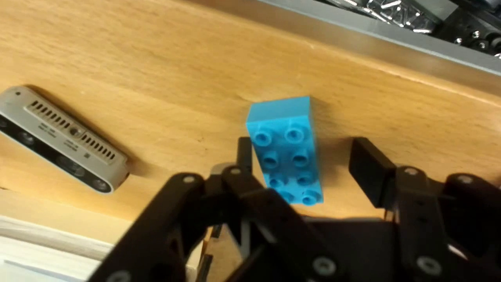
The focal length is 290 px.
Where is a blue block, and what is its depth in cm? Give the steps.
Location: (285, 150)
Endpoints: (257, 158), (316, 149)
Size in the image = √((316 − 257)² + (158 − 149)²) = 60 px
Real size ≈ 3.2 cm
Depth = focal length × real size / size in the image = 290 × 3.2 / 60 = 15.5 cm
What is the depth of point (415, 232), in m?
0.079
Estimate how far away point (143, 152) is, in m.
0.208
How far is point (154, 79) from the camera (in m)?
0.168
